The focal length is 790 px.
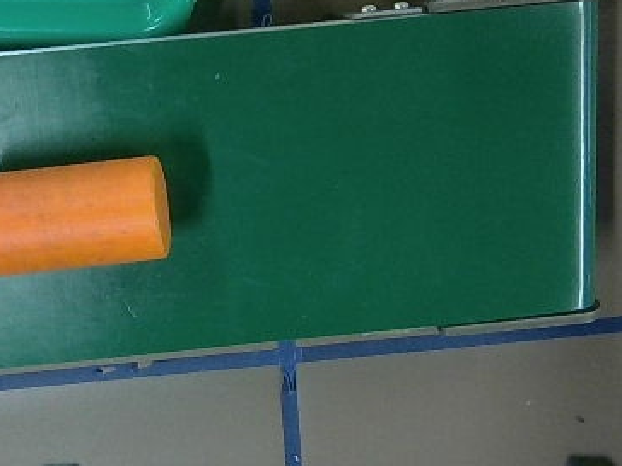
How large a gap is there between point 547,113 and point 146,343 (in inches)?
8.48

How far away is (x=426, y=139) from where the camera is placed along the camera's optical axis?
1.192 feet

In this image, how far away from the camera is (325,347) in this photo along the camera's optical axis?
468mm

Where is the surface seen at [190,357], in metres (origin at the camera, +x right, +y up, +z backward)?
(-0.070, -0.072, -0.460)

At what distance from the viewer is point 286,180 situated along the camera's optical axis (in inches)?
14.29

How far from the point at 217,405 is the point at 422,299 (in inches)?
6.13

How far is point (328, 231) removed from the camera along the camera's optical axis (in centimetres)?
37.2

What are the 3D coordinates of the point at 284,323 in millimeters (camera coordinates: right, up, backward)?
(-13, -43, -383)

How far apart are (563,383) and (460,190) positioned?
0.18m

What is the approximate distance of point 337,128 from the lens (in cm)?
35.8

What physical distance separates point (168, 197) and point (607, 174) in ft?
0.81

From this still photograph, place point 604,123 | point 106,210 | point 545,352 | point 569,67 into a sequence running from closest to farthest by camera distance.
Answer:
point 106,210, point 569,67, point 604,123, point 545,352

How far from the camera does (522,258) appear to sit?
1.260 feet

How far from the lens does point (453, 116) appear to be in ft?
1.19

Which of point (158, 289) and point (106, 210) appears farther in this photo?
point (158, 289)

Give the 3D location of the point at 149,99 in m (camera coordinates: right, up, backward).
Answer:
(-0.072, 0.059, -0.347)

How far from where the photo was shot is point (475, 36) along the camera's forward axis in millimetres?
352

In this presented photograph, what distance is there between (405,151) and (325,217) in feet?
0.16

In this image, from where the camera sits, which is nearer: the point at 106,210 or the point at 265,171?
the point at 106,210

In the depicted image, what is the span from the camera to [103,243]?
0.33m

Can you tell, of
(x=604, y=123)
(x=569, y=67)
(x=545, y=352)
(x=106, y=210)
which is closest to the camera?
(x=106, y=210)

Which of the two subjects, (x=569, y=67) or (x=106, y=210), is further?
(x=569, y=67)

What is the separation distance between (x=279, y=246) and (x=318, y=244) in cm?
1.8
